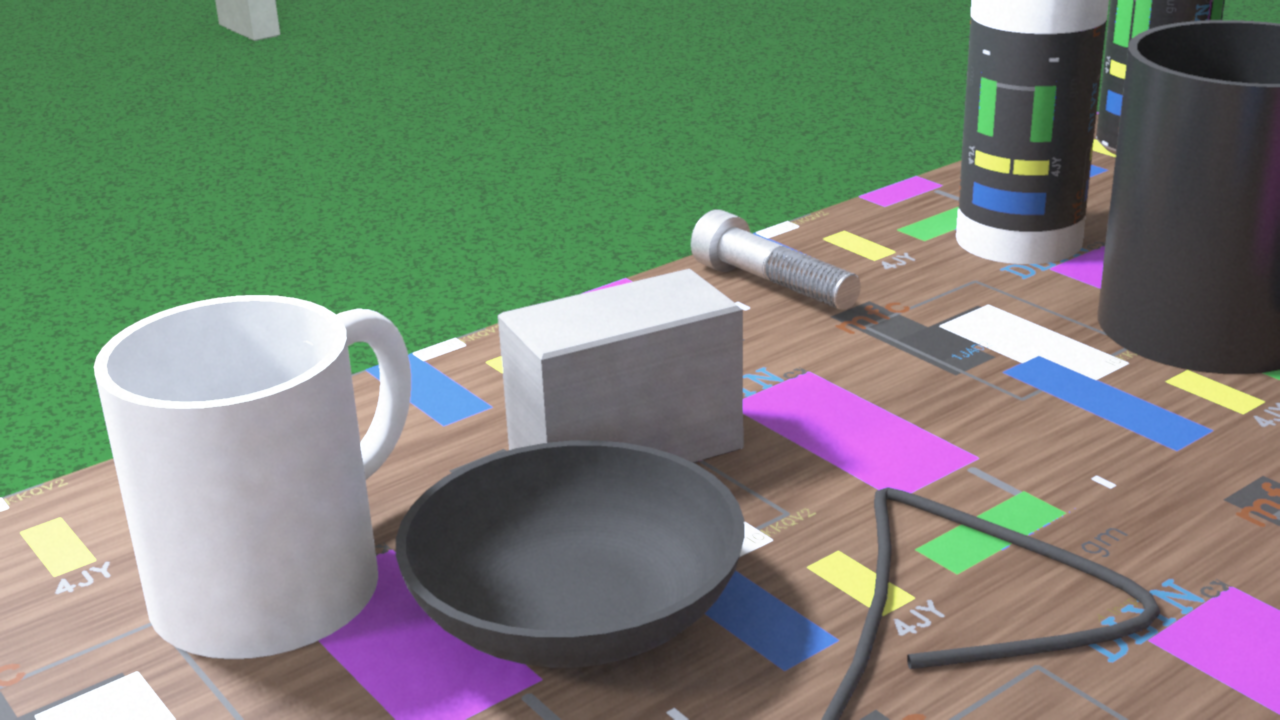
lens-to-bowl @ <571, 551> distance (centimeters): 48
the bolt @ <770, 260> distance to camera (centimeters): 64
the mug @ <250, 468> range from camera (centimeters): 42
